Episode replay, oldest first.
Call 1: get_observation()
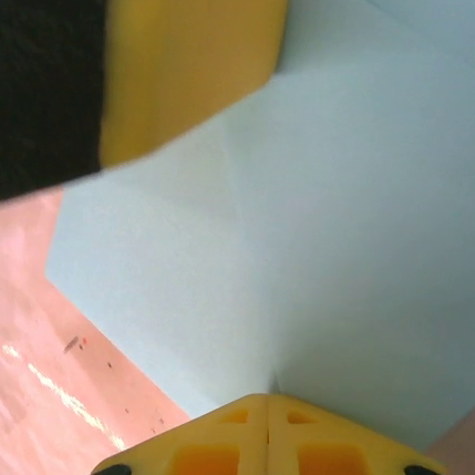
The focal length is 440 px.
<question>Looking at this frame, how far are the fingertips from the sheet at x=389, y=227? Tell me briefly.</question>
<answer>Distance from the fingertips to the sheet at x=389, y=227: 5.0 centimetres.</answer>
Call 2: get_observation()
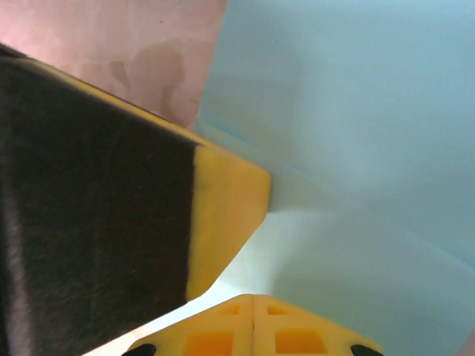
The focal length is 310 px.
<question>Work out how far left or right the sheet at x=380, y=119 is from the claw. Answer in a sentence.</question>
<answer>The left-right offset of the sheet at x=380, y=119 with respect to the end effector is 3.2 centimetres right.</answer>
